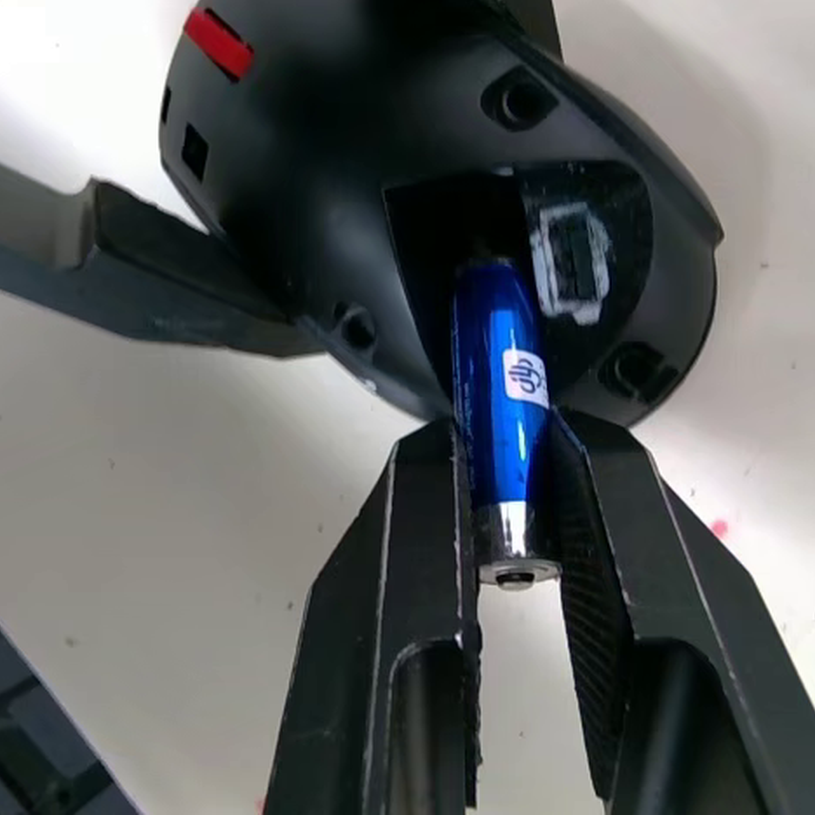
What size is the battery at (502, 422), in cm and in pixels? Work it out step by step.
True size ≈ 4.8 cm
Edges: (493, 258), (513, 588)
Size in pixels = √((513 - 493)² + (588 - 258)²) = 331 px
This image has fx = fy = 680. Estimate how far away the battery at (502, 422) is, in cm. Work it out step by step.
Depth = focal length · true size / size in pixels = 680 · 4.8 / 331 = 9.9 cm
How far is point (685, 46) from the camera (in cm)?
10.9
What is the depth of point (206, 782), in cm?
15.5
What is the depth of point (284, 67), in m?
0.100
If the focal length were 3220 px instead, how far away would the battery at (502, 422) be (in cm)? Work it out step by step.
Depth = focal length · true size / size in pixels = 3220 · 4.8 / 331 = 46.7 cm
